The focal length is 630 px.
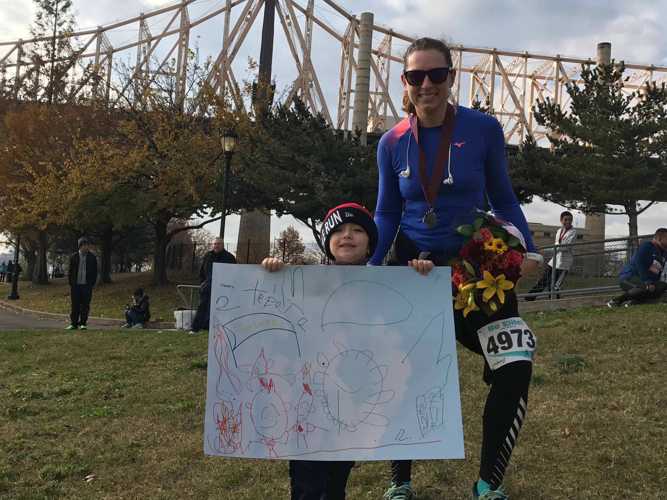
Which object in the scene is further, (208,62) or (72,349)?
(208,62)

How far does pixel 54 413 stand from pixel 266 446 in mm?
3169

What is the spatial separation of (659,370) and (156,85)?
2211cm

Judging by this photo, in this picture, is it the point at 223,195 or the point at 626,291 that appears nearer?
the point at 626,291

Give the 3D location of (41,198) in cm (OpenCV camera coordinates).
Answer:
(-1051, -184, 2230)

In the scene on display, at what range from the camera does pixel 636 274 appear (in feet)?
34.0

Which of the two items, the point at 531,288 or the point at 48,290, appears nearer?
the point at 531,288

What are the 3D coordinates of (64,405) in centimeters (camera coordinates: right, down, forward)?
(-218, 126, 499)

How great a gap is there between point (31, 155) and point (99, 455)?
2386 cm

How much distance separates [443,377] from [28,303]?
71.7ft

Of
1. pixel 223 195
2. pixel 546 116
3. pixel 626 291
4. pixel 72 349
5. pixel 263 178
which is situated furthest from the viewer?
pixel 546 116

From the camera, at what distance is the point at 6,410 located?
15.7ft

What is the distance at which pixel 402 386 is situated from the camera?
2.33 metres

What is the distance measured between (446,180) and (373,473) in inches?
63.3

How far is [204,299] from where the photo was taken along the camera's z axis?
969 cm

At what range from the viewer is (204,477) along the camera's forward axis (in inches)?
127

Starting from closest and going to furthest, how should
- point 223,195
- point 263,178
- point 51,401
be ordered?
point 51,401
point 223,195
point 263,178

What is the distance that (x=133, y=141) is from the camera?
23320 mm

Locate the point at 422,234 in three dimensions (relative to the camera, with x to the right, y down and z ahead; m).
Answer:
(0.36, -0.06, 2.59)

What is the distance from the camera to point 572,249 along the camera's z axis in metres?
11.8

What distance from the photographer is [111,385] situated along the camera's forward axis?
5821 mm

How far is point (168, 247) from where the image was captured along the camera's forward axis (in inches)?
1243

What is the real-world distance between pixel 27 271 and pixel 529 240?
4600cm
